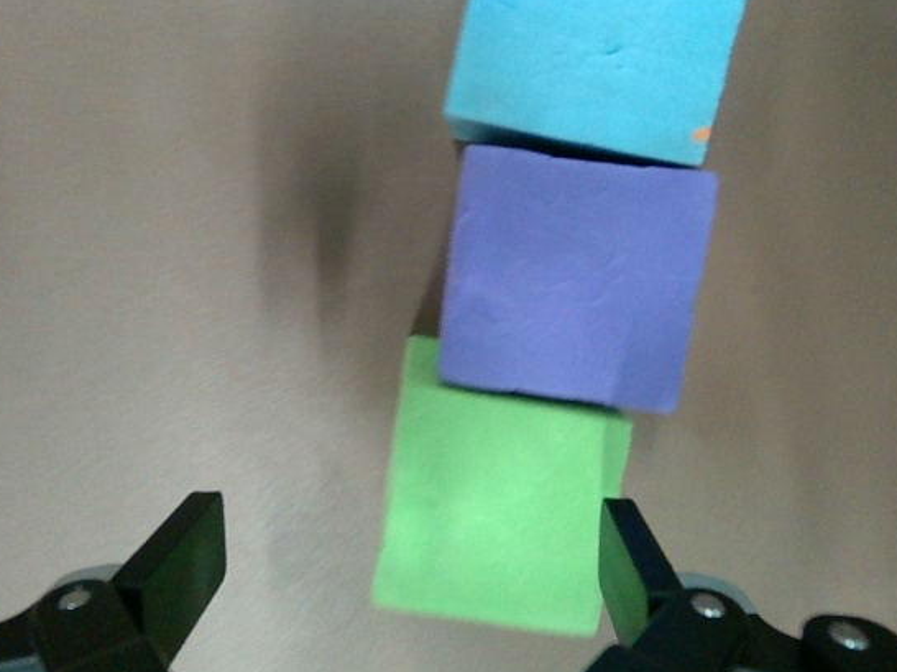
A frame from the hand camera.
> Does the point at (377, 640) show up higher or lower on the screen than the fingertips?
The point at (377, 640) is lower in the image.
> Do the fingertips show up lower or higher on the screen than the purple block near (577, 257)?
The fingertips are lower in the shot.
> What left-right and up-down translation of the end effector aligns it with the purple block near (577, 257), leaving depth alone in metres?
0.040 m to the right and 0.071 m up, roughly.
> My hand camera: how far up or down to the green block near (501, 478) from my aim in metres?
About 0.014 m up.
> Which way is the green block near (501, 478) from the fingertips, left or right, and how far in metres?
0.023 m to the right, approximately.
